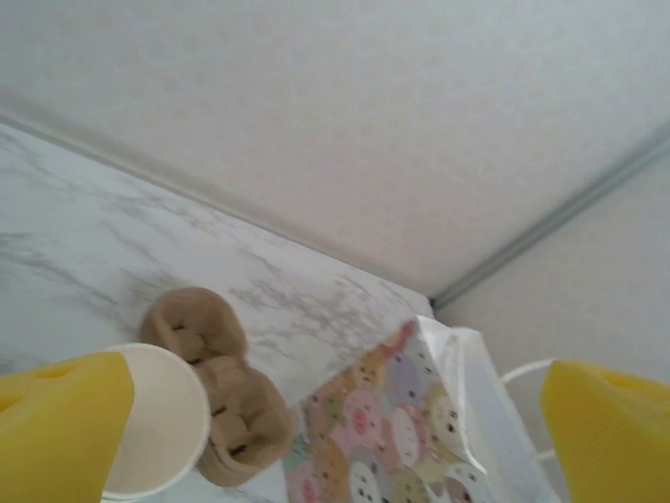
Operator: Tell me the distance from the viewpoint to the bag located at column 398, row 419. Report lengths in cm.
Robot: 37.4 cm
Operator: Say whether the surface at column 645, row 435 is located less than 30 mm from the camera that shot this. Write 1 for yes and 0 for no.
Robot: 0
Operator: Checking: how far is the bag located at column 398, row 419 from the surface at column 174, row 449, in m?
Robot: 0.204 m
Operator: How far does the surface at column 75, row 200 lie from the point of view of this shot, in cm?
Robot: 54.7 cm
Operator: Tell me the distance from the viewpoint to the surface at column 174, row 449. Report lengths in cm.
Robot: 24.7 cm
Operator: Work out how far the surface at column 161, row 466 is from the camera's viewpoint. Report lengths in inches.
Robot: 9.3 in
